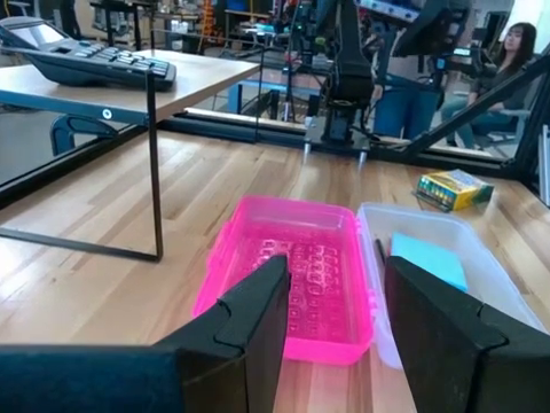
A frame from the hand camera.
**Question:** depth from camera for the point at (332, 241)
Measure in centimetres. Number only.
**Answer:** 42.3

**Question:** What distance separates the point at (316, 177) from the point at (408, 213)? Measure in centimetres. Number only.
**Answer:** 20.3

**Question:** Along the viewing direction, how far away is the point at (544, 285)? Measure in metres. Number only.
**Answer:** 0.377

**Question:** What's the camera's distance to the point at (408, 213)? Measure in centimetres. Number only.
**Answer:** 42.3

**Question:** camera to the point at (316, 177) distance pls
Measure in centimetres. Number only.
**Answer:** 59.7

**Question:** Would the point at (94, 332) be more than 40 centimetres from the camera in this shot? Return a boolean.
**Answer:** false

